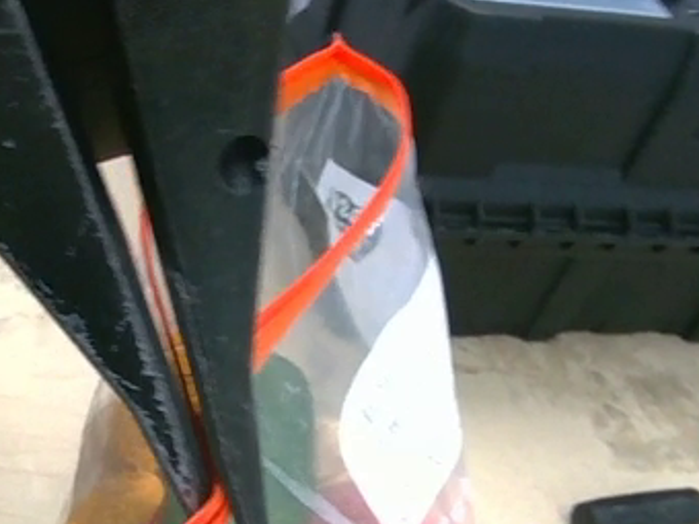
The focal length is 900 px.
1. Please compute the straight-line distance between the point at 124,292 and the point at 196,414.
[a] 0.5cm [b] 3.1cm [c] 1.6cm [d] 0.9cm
b
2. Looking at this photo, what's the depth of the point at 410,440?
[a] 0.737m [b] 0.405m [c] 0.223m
c
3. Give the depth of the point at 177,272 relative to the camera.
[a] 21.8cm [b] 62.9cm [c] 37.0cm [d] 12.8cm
d
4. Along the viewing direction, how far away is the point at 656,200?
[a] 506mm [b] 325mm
a
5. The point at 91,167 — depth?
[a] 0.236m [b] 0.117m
b
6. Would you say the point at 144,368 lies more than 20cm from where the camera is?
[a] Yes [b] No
b
